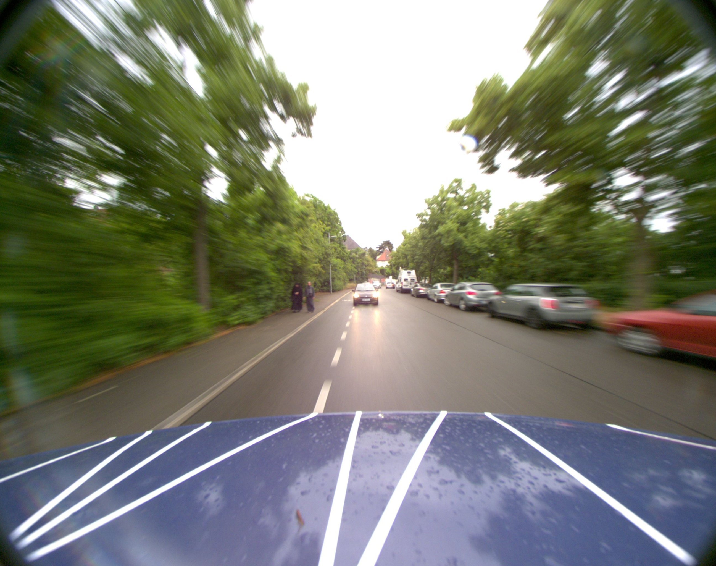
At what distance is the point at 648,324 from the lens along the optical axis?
481 centimetres

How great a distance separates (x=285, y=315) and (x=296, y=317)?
41.3 inches

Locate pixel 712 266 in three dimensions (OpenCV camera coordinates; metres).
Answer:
(13.08, -0.73, 9.30)

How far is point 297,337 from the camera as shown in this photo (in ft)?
25.7

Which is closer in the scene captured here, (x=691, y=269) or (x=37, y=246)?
(x=37, y=246)

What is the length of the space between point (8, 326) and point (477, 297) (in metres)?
13.3

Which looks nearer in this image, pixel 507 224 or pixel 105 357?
pixel 105 357

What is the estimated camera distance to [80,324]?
421 centimetres

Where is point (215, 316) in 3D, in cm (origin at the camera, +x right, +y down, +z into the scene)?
(-432, 93, 756)

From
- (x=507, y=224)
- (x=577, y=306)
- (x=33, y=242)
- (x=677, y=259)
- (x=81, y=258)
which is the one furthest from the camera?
(x=507, y=224)

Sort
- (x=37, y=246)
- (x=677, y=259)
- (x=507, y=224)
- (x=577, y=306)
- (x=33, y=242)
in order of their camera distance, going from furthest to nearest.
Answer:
(x=507, y=224) > (x=677, y=259) > (x=577, y=306) > (x=37, y=246) > (x=33, y=242)

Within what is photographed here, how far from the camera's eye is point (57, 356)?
345 cm

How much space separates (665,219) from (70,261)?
20175mm

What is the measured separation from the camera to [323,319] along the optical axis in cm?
1158

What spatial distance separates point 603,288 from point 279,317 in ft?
49.9

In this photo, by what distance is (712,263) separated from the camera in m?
9.75

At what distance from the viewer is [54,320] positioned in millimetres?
3375

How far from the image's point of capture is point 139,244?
25.0ft

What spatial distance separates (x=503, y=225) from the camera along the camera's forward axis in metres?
18.0

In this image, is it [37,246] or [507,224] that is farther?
[507,224]

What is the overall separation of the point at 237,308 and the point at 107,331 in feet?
15.8

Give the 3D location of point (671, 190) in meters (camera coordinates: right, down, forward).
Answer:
(7.91, -2.41, 6.36)

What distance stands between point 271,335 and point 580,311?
9020 millimetres
